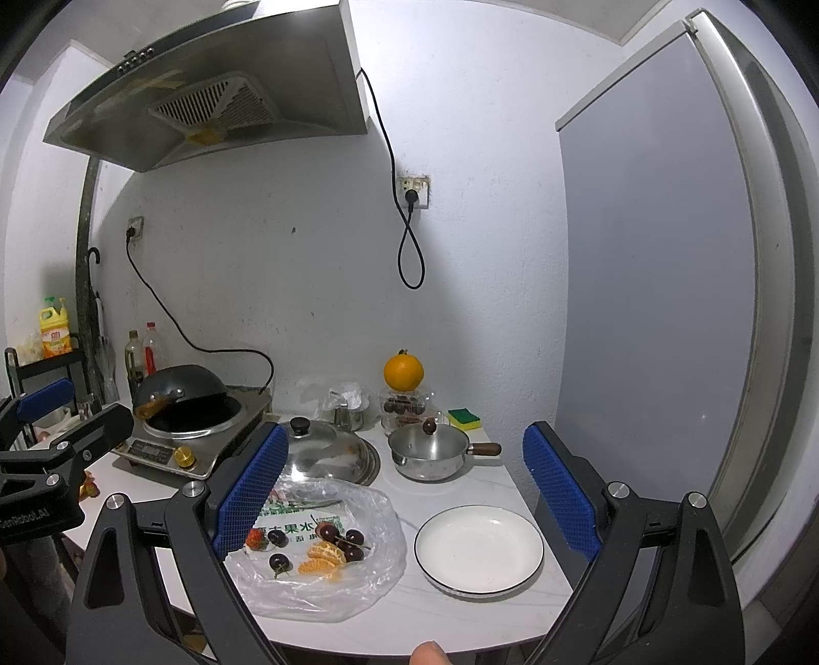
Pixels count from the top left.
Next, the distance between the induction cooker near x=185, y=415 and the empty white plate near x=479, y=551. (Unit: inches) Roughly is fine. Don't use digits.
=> twenty-six inches
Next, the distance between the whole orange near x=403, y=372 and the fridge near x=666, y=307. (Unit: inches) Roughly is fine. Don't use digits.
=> twenty-two inches
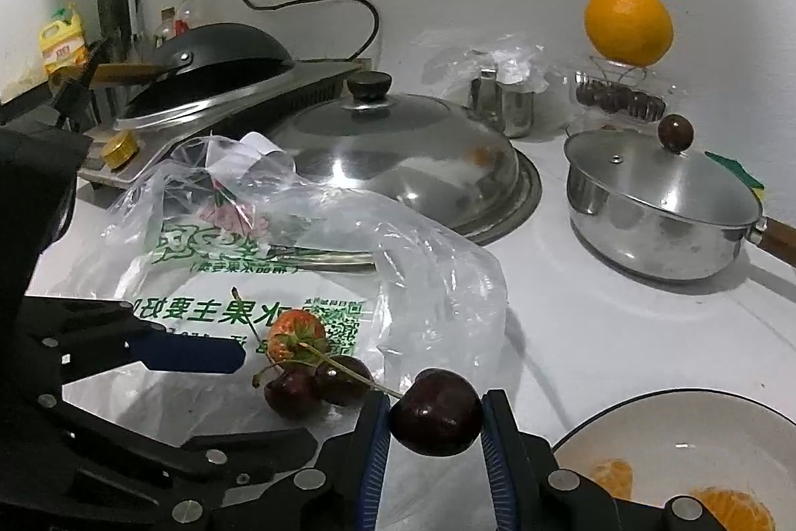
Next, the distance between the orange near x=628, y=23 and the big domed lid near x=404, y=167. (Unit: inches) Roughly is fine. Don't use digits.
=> ten inches
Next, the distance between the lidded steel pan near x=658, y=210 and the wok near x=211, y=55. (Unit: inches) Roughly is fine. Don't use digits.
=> twenty-three inches
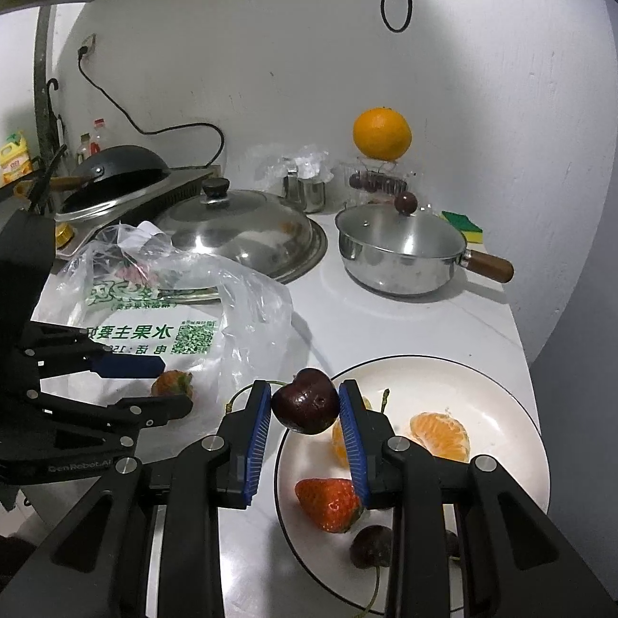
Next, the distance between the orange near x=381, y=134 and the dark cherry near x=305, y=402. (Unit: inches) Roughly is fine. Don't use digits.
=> sixteen inches
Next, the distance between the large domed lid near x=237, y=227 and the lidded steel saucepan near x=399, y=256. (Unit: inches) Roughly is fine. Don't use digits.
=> eight inches
